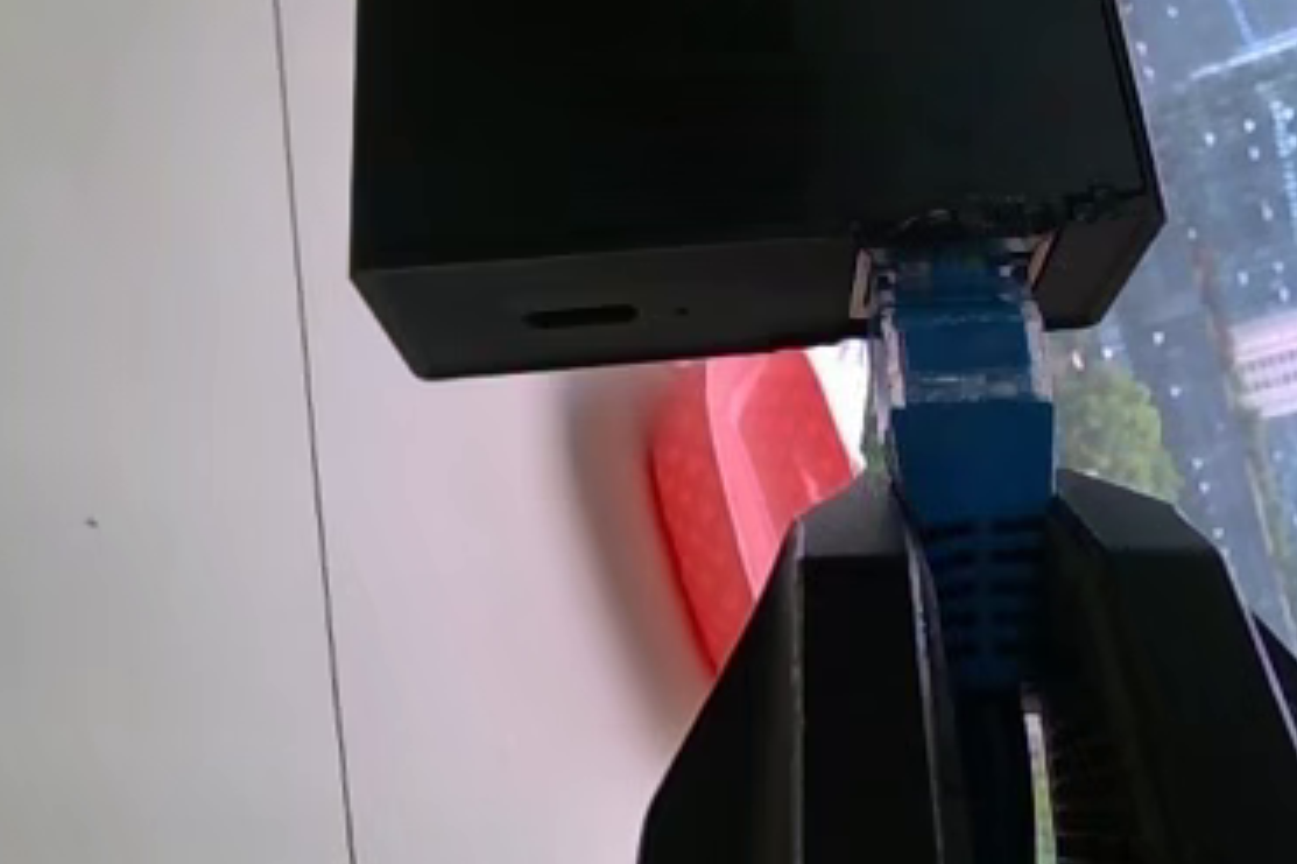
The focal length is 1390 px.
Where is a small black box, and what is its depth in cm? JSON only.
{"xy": [634, 145], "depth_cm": 9.7}
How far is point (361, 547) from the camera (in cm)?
33.1
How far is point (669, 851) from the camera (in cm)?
6.5
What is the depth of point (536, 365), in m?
0.11
